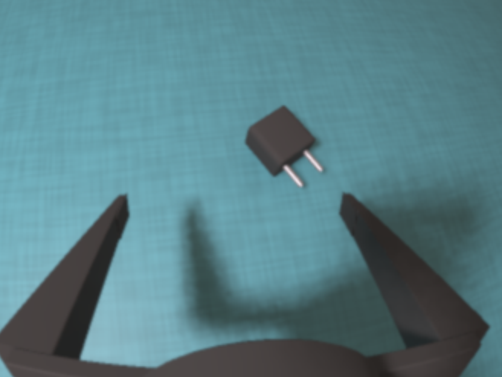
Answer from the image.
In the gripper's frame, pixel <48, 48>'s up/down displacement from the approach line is 0.06 m up.
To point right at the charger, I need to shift 0.03 m right and 0.00 m up.
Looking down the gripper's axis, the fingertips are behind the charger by 0.08 m.
